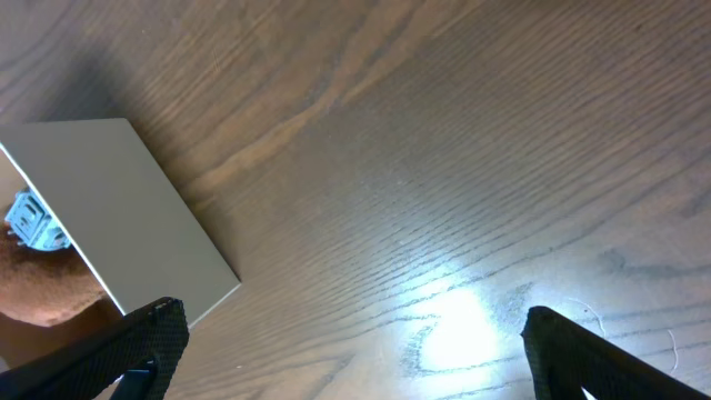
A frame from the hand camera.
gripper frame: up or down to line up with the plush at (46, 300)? down
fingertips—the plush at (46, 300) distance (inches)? 13.4
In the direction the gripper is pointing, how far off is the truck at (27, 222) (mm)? 180
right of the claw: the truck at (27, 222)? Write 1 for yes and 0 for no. 0
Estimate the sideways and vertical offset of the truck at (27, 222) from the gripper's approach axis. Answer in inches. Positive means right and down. (-10.4, 2.6)
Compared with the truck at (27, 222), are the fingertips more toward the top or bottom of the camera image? bottom
